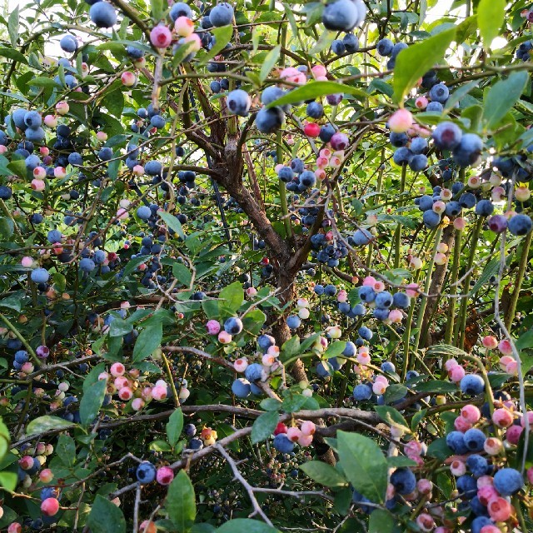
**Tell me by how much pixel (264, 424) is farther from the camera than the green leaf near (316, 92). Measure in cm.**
11.4 centimetres

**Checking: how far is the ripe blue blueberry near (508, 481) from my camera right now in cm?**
40.5 centimetres

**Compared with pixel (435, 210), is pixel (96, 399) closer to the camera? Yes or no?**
yes

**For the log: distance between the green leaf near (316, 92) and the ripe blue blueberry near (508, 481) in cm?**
22.8 centimetres

